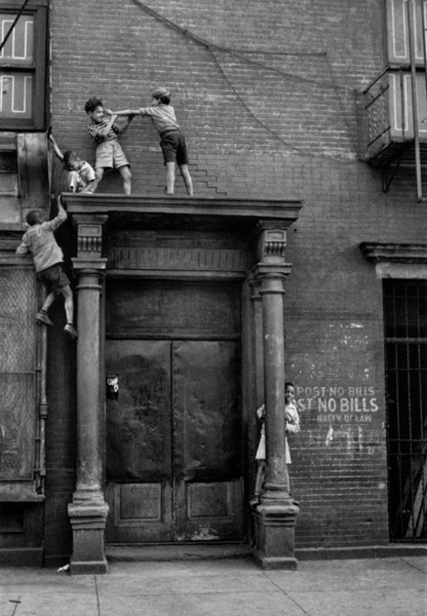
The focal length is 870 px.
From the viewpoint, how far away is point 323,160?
1098cm

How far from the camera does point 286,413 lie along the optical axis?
10195mm

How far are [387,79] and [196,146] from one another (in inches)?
104

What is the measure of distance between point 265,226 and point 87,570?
14.2 ft

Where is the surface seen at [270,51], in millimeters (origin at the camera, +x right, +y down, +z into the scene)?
(727, -3277, 11055)

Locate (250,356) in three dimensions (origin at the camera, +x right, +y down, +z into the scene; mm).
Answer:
(449, 598, 10570)

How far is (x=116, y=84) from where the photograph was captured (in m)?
10.7

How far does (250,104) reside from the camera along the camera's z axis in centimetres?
1093

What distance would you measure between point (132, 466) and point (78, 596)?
95.4 inches

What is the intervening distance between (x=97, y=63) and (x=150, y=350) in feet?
11.8

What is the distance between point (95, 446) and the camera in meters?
9.70

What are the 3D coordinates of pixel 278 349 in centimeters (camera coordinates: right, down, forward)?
(75, 48, 1005)

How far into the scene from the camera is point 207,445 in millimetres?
10688

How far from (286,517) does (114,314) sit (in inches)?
126

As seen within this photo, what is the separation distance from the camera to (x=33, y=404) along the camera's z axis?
1003 cm

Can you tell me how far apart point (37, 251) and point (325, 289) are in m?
3.54

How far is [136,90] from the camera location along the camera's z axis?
10727 mm

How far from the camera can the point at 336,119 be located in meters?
11.1
